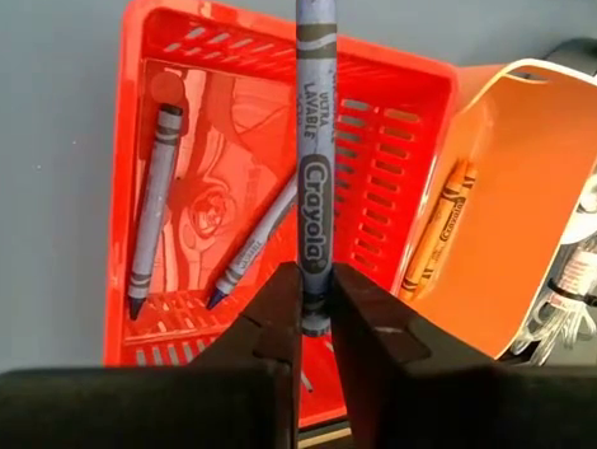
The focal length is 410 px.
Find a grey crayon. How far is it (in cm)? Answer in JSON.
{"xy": [169, 116], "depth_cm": 15.0}
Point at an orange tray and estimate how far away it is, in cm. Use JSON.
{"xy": [206, 43], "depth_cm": 12.2}
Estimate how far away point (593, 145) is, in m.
0.201
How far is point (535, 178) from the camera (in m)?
0.224
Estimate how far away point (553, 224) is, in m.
0.219
